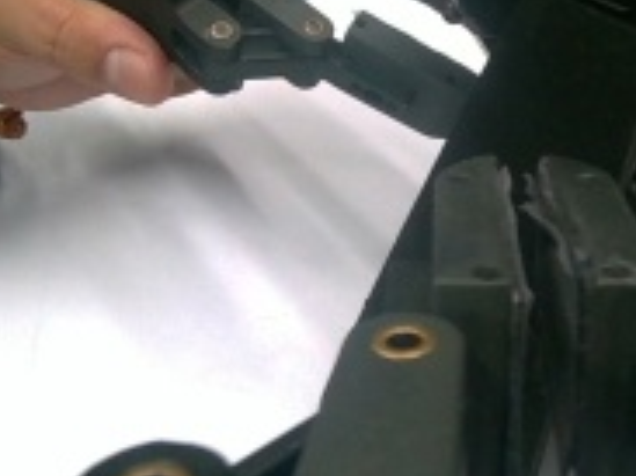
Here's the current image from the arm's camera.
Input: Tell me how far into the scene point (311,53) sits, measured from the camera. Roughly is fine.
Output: about 19 centimetres
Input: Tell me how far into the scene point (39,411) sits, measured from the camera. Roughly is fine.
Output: about 24 centimetres
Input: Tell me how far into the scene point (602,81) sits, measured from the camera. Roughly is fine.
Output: about 15 centimetres
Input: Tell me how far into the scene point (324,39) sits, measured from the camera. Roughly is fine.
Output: about 18 centimetres
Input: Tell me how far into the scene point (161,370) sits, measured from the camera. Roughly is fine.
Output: about 24 centimetres
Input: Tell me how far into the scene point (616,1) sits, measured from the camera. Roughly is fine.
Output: about 15 centimetres
